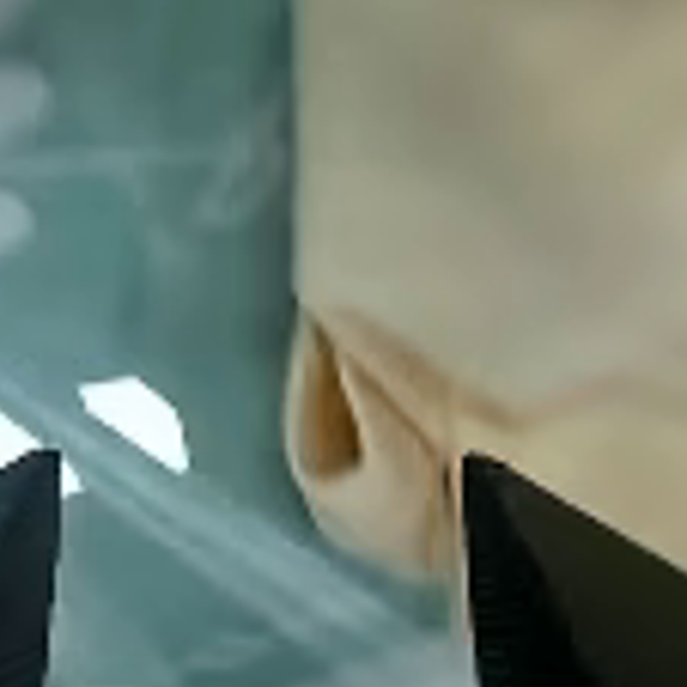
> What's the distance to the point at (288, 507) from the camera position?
approximately 29.8 centimeters
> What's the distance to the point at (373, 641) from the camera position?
approximately 33.8 centimeters
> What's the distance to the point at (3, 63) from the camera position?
approximately 21.3 centimeters
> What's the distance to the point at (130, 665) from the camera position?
approximately 28.0 centimeters
